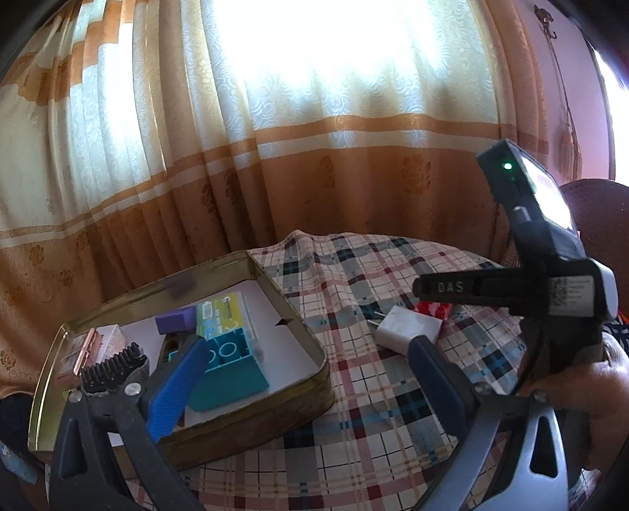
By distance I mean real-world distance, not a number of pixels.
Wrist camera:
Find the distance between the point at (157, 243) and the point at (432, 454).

33.8 inches

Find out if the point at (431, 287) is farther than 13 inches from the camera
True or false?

False

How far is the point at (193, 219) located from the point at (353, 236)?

17.0 inches

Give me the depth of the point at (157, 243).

27.4 inches

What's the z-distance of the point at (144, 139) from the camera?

19.0 inches

